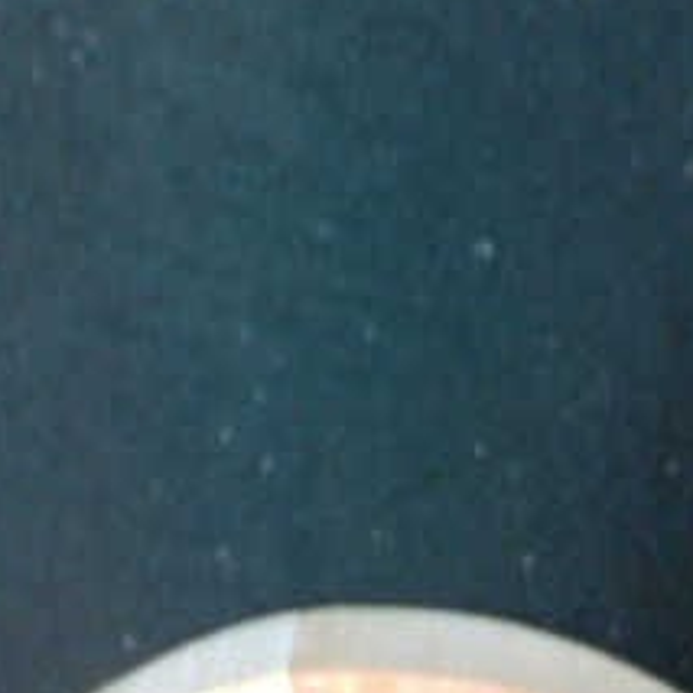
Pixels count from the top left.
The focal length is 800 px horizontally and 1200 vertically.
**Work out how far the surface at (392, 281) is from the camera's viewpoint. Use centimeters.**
6.6 cm.

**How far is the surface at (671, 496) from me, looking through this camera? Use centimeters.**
6.8 cm.

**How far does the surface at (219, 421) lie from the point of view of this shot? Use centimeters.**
6.9 cm.

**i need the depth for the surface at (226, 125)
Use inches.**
2.6 in.

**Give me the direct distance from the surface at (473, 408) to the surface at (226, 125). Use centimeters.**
2.6 cm.

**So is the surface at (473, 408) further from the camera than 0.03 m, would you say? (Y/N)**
Y.

